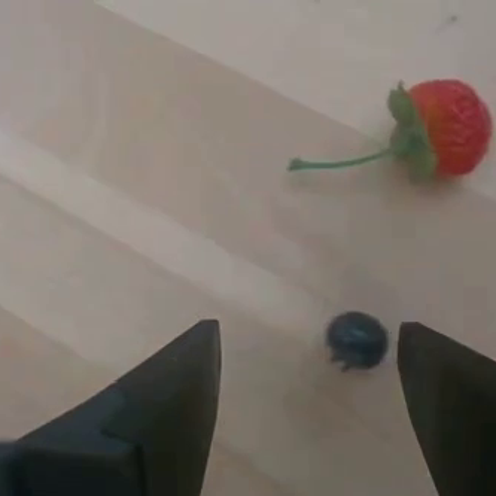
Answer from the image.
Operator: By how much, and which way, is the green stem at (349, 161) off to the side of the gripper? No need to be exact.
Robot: right by 12 millimeters
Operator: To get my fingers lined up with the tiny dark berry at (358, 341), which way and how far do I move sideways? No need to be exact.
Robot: right by 11 millimeters
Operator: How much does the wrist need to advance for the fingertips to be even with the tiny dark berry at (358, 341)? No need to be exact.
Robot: 12 millimeters
